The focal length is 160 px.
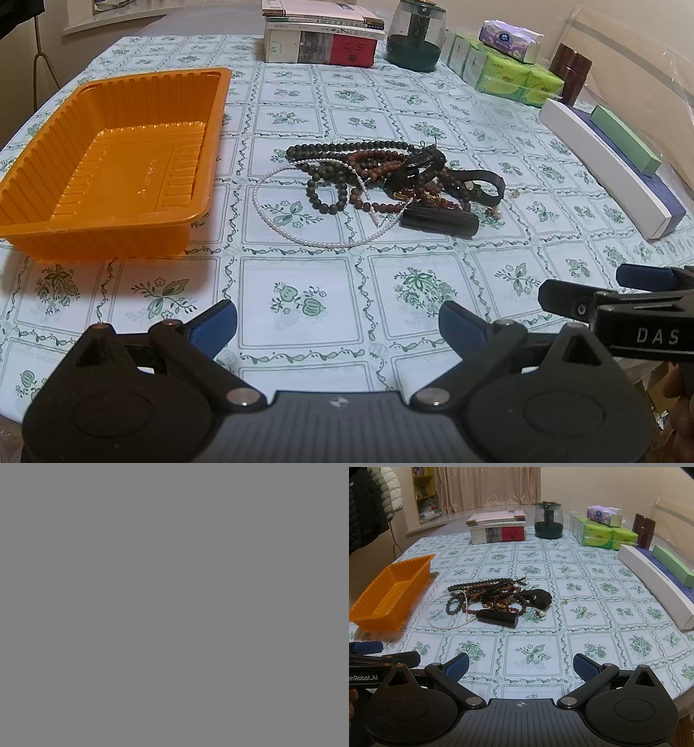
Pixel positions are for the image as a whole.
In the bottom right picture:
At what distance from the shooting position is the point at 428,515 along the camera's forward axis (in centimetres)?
145.9

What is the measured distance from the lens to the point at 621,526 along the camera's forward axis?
0.545m

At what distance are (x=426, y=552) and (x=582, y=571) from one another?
653 mm

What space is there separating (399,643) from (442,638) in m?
0.107

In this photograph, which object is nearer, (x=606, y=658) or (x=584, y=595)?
(x=606, y=658)

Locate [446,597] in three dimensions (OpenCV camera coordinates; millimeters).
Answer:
(-180, -44, 355)

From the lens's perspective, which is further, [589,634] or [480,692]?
[589,634]

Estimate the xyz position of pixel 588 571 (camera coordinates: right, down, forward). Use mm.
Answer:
(186, -123, 412)

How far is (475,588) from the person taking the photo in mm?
354

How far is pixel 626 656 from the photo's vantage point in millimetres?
222

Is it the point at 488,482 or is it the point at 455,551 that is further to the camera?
the point at 488,482

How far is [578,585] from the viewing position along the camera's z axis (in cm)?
36.8

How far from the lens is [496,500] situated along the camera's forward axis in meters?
1.743

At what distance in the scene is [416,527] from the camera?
136.8cm

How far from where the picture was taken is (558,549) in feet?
1.694

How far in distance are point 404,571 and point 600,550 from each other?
2.255ft

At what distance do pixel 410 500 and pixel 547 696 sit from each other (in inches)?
85.89
